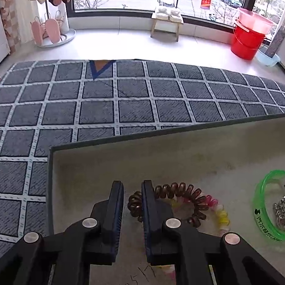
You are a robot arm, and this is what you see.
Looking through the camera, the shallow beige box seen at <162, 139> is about 6.0 in away.
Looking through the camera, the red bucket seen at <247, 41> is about 53.0 in away.
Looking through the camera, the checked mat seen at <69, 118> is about 6.9 in away.
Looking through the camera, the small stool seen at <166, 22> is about 54.9 in away.
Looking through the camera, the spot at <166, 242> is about 2.7 in away.
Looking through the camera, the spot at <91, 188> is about 5.1 in away.
